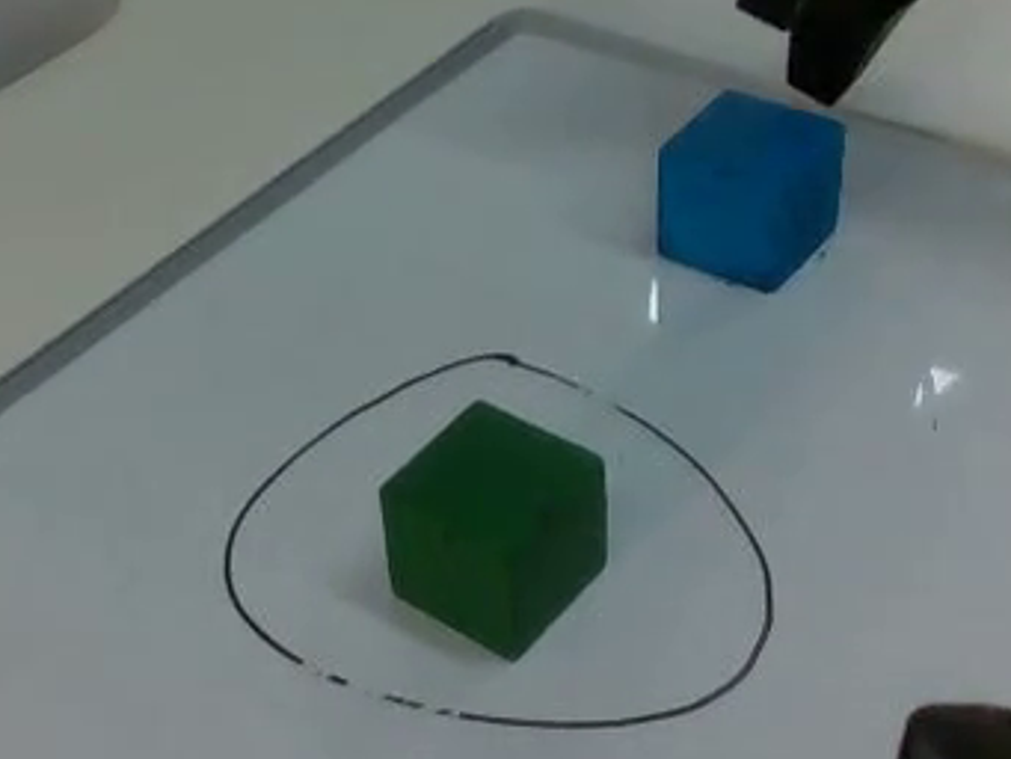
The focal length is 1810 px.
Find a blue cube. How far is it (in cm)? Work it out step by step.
Pixel: (754, 191)
Endpoints: (722, 280), (771, 103)
Apparent size = √((771 - 722)² + (280 - 103)²) = 184 px
Real size ≈ 6.7 cm
Depth = focal length · real size / apparent size = 1810 · 6.7 / 184 = 65.9 cm
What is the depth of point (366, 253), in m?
0.721
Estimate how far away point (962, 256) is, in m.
0.670
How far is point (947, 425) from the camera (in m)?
0.602
